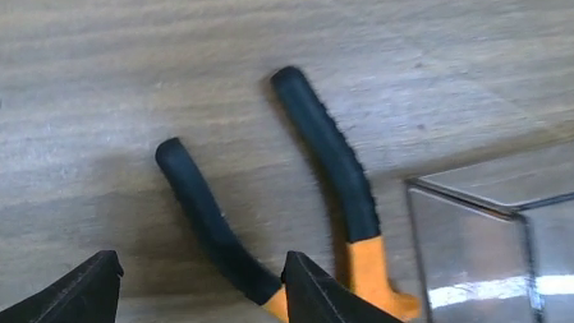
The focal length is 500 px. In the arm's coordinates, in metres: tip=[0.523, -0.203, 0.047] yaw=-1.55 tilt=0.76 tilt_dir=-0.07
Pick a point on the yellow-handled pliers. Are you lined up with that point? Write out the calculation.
Yellow-handled pliers: at (256, 281)
Spot straight below the gripper: (197, 249)
Offset right in the picture ≈ 0.020 m
Offset up in the picture ≈ -0.010 m
Picture right, in the arm's axes = (cos(yaw), sin(yaw)) = (cos(-1.55), sin(-1.55)) = (0.021, -1.000)
Picture up, in the arm's axes = (-sin(yaw), cos(yaw)) = (1.000, 0.021)
Move = offset right * picture right + offset up * picture up = 0.020 * (0.021, -1.000) + (-0.010) * (1.000, 0.021) = (-0.010, -0.020) m
New position = tip + move = (0.523, -0.203) + (-0.010, -0.020) = (0.513, -0.223) m
Length of the move = sqrt((-0.010)^2 + (-0.020)^2) = 0.022 m
Lined up (within 0.02 m)? 0.022 >= 0.02, so no
